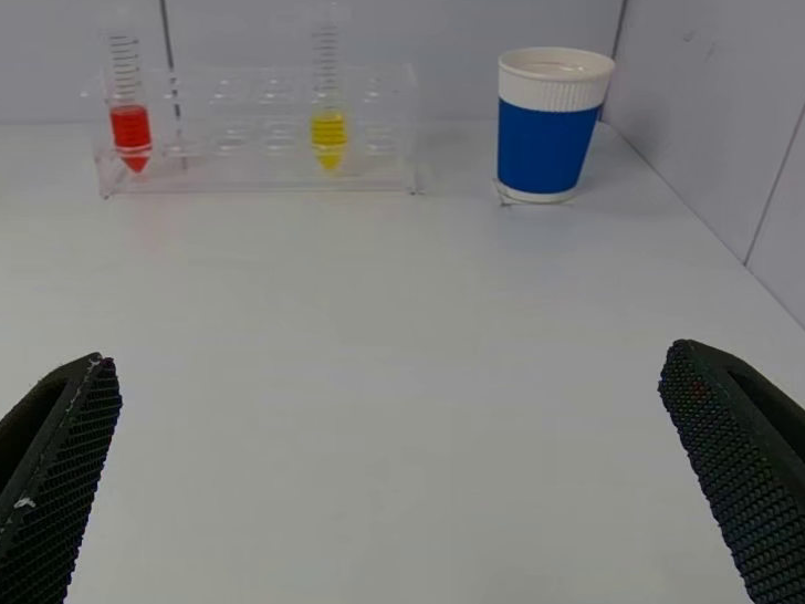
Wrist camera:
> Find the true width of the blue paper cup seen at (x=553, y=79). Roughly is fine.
Best guess: 6 centimeters.
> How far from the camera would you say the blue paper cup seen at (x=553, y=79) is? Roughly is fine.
Maybe 45 centimeters.
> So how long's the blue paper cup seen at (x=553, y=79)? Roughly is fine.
It measures roughly 11 centimeters.
